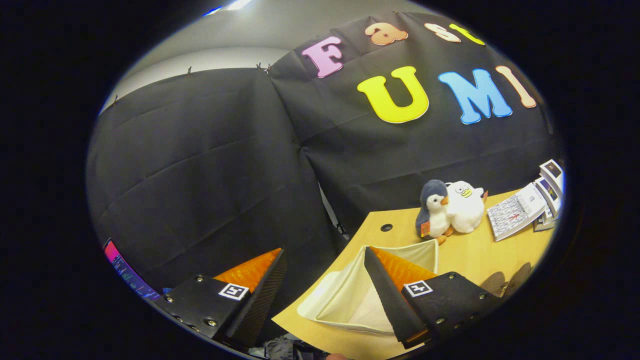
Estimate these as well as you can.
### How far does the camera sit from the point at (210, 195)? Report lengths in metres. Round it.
Depth: 0.55 m.

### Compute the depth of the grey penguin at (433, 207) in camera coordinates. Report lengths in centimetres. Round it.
The camera is 41 cm from the grey penguin at (433, 207).

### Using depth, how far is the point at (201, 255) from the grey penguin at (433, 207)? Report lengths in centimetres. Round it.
My estimate is 86 cm.

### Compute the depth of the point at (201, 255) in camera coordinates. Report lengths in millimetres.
Roughly 463 mm.

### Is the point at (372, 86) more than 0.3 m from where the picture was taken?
yes

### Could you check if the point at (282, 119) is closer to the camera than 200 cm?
yes

